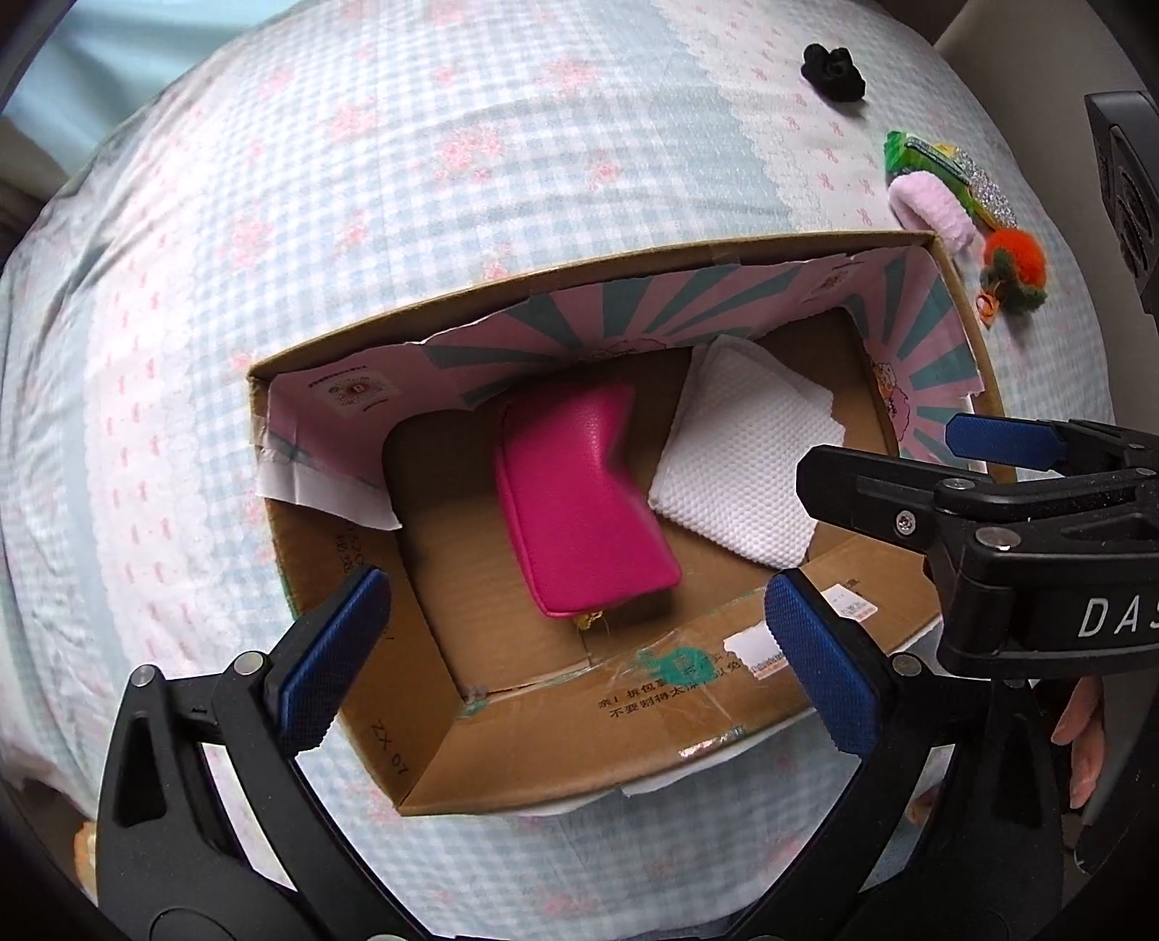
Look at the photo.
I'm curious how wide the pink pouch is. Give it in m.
0.057
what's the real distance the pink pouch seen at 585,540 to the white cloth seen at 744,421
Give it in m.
0.104
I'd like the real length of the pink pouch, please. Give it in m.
0.100
